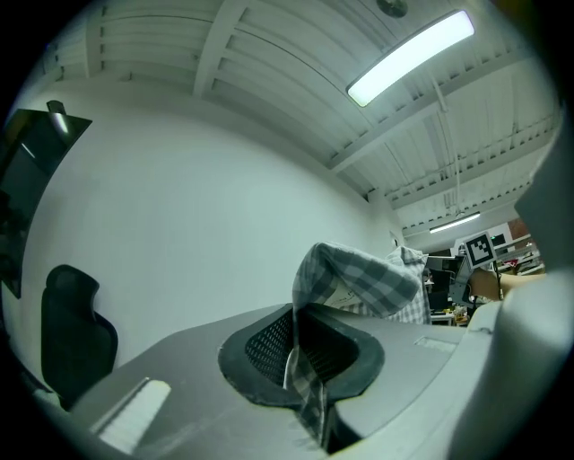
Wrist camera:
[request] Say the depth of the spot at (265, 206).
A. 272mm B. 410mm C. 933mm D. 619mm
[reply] C.
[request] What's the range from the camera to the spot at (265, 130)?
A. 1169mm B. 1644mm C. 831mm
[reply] A.
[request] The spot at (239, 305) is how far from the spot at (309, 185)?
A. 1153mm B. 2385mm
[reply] A.
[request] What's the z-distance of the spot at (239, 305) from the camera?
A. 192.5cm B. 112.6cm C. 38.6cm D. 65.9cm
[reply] D.
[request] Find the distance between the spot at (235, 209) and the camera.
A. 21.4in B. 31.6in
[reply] B.
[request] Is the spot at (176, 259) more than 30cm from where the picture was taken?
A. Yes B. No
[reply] A.
